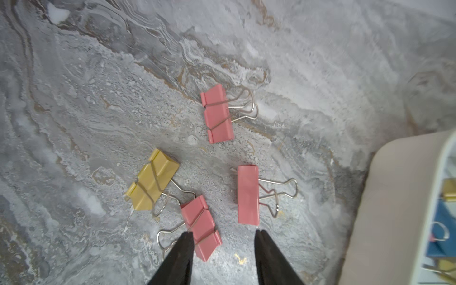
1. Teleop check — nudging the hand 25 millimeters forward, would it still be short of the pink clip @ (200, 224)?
yes
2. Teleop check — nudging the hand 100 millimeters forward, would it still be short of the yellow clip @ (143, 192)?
no
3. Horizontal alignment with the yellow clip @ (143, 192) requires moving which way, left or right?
left
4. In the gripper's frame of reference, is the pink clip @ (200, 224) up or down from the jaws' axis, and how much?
down by 40 millimeters
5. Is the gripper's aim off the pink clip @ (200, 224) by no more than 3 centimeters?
no
